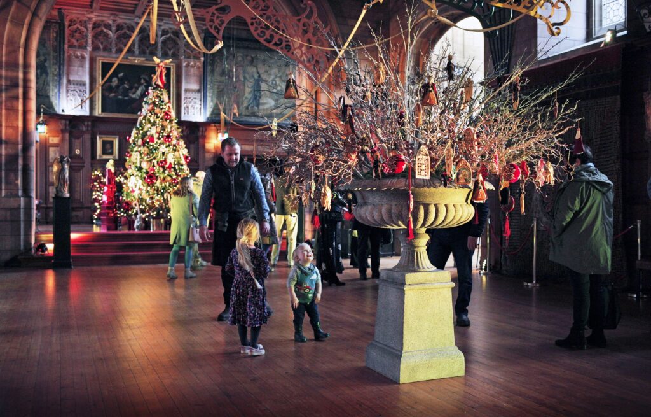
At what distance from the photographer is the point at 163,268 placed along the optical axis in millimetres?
10375

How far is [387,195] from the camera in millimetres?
3795

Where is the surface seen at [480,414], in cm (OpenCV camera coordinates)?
(75, 100, 317)

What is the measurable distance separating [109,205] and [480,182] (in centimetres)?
1236

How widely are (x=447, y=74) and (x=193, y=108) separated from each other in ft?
51.6

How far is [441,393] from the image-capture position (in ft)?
11.5

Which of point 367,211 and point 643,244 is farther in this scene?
point 643,244

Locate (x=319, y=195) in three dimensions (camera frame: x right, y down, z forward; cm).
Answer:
(-4, -9, 425)

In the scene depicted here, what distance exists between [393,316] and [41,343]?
2.70 m

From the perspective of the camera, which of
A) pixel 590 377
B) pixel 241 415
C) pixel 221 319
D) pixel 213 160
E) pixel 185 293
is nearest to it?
pixel 241 415

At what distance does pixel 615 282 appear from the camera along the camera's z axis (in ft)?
25.5

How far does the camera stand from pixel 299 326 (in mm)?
4832

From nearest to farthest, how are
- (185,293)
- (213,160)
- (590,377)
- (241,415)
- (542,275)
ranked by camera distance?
(241,415) → (590,377) → (185,293) → (542,275) → (213,160)

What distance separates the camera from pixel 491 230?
9.58 meters

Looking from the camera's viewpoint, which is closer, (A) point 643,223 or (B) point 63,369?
(B) point 63,369

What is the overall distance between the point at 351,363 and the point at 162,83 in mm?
8840

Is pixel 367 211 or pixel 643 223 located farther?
pixel 643 223

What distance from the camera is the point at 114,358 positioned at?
14.2ft

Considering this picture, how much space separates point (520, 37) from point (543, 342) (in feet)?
19.0

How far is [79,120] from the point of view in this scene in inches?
713

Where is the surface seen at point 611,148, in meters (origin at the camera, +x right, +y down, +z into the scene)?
(3.42, -0.72, 7.82)

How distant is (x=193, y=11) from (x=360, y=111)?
1464cm

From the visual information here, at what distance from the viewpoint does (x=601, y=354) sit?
4473mm
